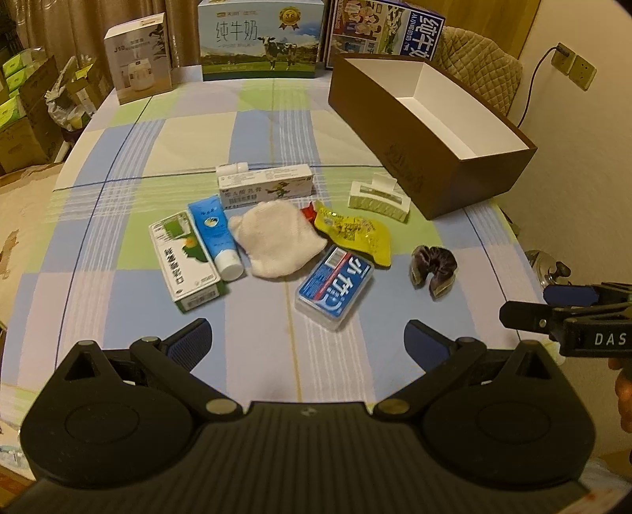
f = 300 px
Q: Not the pixel distance, the real one: how far is the green-white medicine box at (186, 265) from the blue tube at (215, 241) in mm?
A: Approximately 48 mm.
Q: real length of the blue floss case at (336, 287) in mm?
A: Approximately 83 mm.
Q: Depth to the dark scrunchie at (435, 273), please. (Unit: mm)
A: Approximately 335 mm.
Q: Do you think the green-white medicine box at (186, 265) or the small appliance box at (138, 59) is closer to the camera?
A: The green-white medicine box.
Q: How far is the yellow snack packet at (356, 231) from where the picture was taken in mm?
A: Approximately 350 mm.
Q: farther from camera: the long ointment box at (267, 186) or the white cloth at (277, 237)?
A: The long ointment box.
